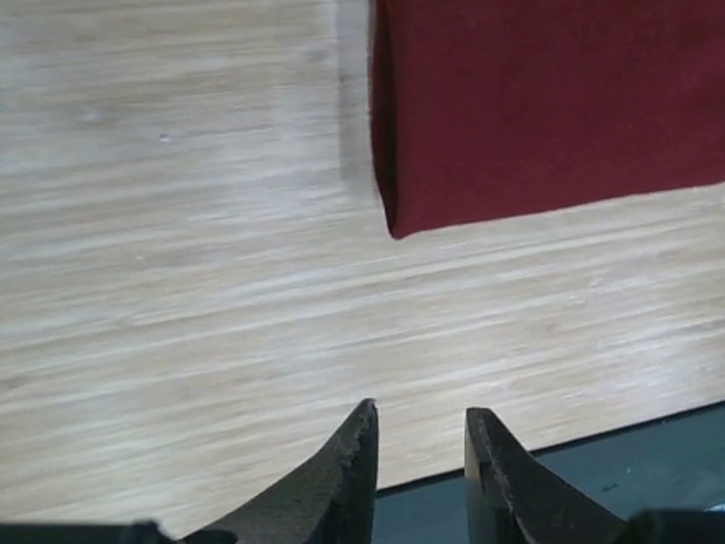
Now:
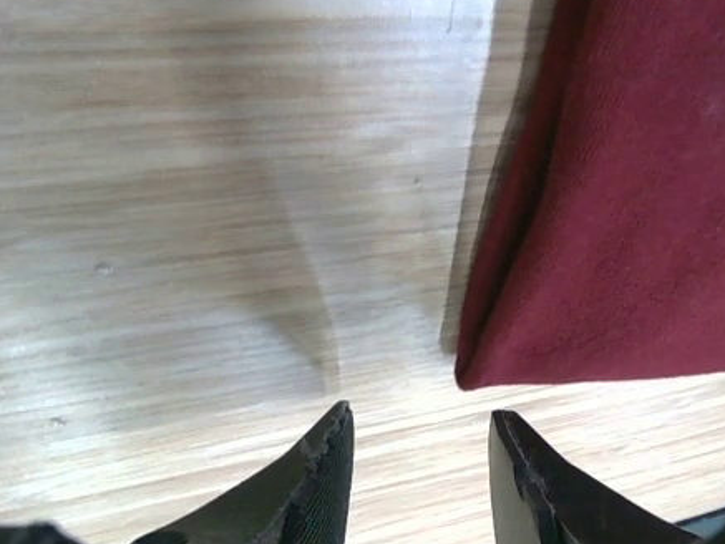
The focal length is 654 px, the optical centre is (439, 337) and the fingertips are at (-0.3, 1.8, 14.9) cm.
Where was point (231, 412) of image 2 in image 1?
[248, 256]
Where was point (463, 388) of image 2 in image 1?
[399, 239]
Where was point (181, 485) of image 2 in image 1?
[219, 321]
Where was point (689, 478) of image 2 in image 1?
[632, 369]
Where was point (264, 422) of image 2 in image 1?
[271, 267]
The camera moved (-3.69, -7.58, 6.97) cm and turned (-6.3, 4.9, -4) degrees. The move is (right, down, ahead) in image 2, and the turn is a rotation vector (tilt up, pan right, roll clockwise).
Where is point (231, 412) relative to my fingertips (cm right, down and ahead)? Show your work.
Same point in image 1: (248, 256)
Lens distortion: small
Without the rotation = (248, 256) rotated by (6.3, -4.9, 4) degrees = (190, 162)
Parallax in y = 162 - 412 = -250 px
Pixels from centre = 162 - 337 = -175 px
Depth = (focal length × move down - pixels from centre × move ahead) / parallax = (654 × (-7.58) - (-175) × 6.97) / (-250) = (-4957.32 - (-1219.75)) / (-250) = -3737.57 / (-250) = 15.0 cm
Right of the camera = (x - centre x) × depth / focal length = (231 - 439) × 15.0 / 654 = -4.8 cm
Down from the camera = (y - centre y) × depth / focal length = (412 - 337) × 15.0 / 654 = 1.7 cm
From the fingertips = (right, down, depth) - fingertips = (-4.8, 1.7, 15.0) - (-0.3, 1.8, 14.9) = (-4.5, -0.1, 0.1) cm
Between the fingers? maybe
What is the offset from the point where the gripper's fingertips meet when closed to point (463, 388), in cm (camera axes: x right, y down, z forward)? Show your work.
Same point in image 1: (399, 239)
Lens distortion: small
Without the rotation = (399, 239) rotated by (6.3, -4.9, 4) degrees = (351, 158)
Parallax in y = 158 - 388 = -230 px
Pixels from centre = 158 - 337 = -179 px
Depth = (focal length × move down - pixels from centre × move ahead) / parallax = (654 × (-7.58) - (-179) × 6.97) / (-230) = (-4957.32 - (-1247.63)) / (-230) = -3709.69 / (-230) = 16.1 cm
Right of the camera = (x - centre x) × depth / focal length = (463 - 439) × 16.1 / 654 = 0.6 cm
Down from the camera = (y - centre y) × depth / focal length = (388 - 337) × 16.1 / 654 = 1.3 cm
From the fingertips = (right, down, depth) - fingertips = (0.6, 1.3, 16.1) - (-0.3, 1.8, 14.9) = (0.9, -0.5, 1.2) cm
Between the fingers? maybe
